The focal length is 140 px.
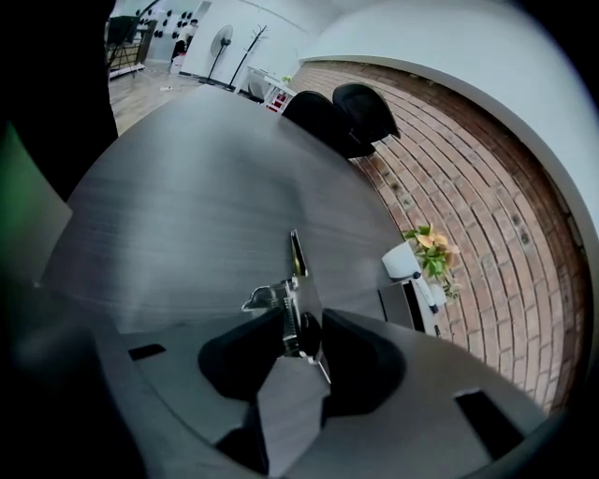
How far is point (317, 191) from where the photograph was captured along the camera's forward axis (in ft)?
0.84

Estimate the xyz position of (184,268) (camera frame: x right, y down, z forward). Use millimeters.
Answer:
(-89, 22, 89)

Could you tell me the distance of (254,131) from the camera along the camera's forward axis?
0.24 m

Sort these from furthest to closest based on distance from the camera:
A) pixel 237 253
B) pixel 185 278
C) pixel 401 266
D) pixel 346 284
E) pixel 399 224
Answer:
pixel 399 224 → pixel 401 266 → pixel 346 284 → pixel 237 253 → pixel 185 278

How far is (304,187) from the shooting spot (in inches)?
9.29

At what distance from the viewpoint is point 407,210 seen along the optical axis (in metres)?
0.51

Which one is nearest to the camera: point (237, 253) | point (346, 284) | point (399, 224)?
point (237, 253)

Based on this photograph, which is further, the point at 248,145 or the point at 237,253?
the point at 248,145

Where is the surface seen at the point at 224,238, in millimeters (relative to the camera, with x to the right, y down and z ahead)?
(-71, -1, 119)

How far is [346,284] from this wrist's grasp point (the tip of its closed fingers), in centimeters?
10.4

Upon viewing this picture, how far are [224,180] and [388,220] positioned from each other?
0.55 meters

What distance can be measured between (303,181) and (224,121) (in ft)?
0.64

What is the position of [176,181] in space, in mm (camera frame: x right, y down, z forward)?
(-128, -60, 110)

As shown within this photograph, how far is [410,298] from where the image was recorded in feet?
0.70

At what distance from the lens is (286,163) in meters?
0.24

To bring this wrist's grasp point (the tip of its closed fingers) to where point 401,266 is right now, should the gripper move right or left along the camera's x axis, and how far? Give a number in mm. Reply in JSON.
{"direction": "right", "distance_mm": 203}

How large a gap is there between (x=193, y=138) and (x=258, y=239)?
0.18 metres

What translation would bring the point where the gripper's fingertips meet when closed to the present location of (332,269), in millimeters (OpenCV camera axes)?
(48, -12, 74)

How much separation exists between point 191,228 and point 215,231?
0.071 feet

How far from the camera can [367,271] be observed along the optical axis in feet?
0.75

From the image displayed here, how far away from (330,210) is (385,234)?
23.5cm

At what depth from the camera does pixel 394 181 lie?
565mm

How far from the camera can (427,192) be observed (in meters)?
0.45

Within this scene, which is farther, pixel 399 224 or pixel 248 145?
pixel 399 224

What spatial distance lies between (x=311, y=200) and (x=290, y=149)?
0.15 m

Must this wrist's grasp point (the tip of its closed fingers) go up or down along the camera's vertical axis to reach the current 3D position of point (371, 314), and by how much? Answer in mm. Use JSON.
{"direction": "down", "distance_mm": 63}

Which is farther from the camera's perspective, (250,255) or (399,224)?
(399,224)
